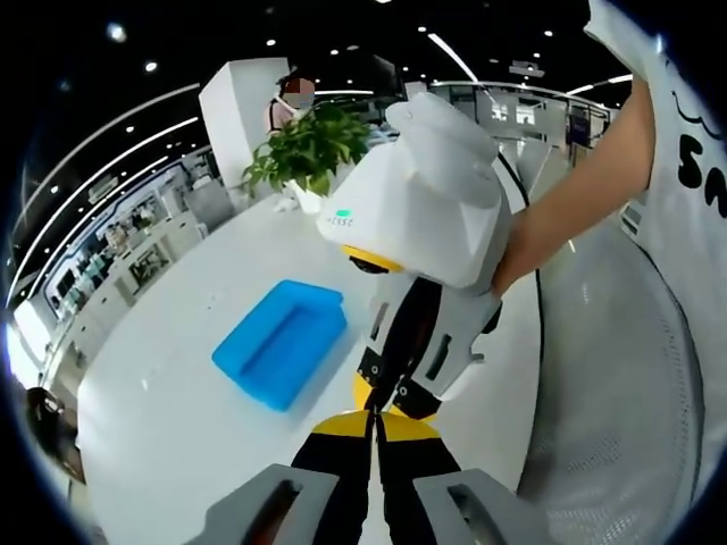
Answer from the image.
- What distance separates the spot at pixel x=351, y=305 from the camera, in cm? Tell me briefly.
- The distance between the lens and the spot at pixel x=351, y=305 is 36.5 cm.
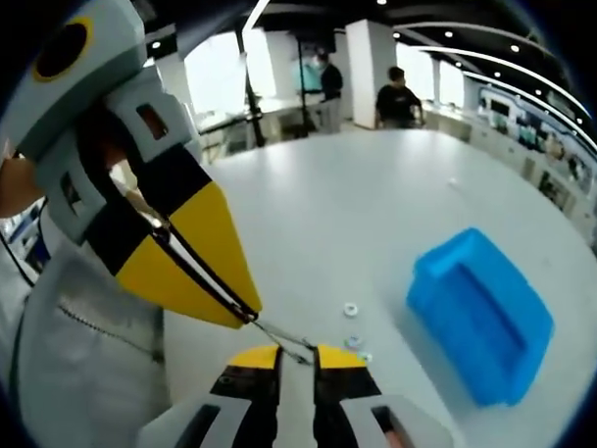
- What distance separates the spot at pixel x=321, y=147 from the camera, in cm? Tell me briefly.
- The distance between the lens and the spot at pixel x=321, y=147 is 59.4 cm.
